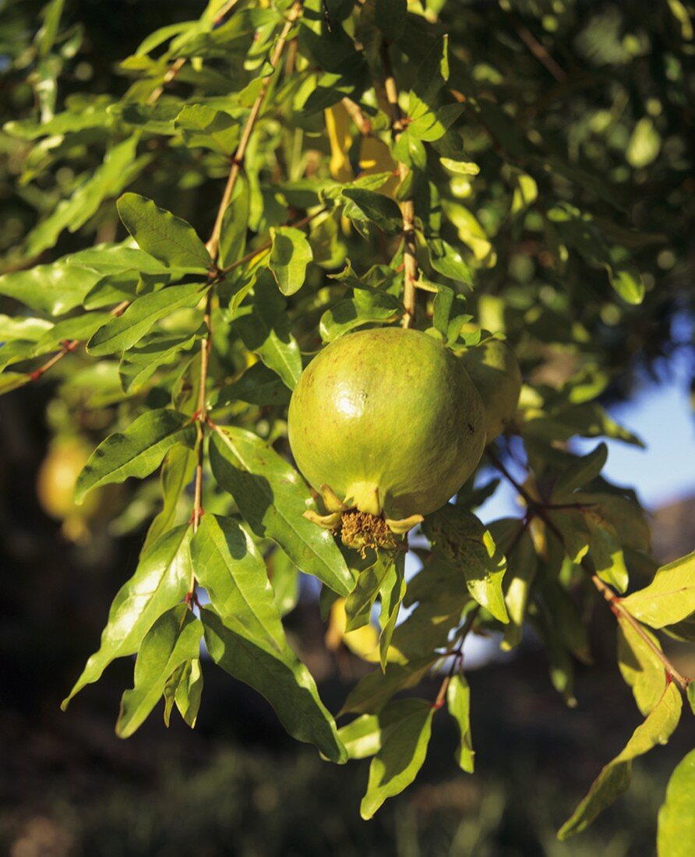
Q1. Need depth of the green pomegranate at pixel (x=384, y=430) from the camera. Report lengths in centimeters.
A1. The depth is 42.6 centimeters.

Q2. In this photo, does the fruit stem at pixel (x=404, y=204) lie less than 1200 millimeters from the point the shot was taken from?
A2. Yes

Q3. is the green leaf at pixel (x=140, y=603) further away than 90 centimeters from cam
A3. No

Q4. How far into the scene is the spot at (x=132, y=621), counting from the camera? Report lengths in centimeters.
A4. I'd estimate 47.2 centimeters.

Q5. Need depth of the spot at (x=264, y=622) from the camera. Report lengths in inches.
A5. Depth: 18.2 inches.

